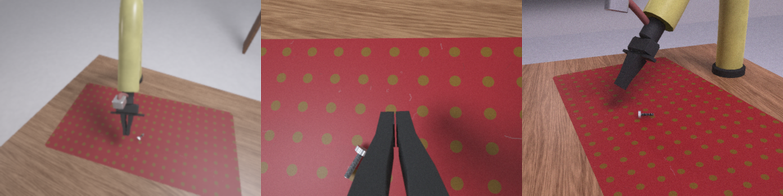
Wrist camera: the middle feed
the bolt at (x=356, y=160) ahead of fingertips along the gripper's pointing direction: 2.1 cm
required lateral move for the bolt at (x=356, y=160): left
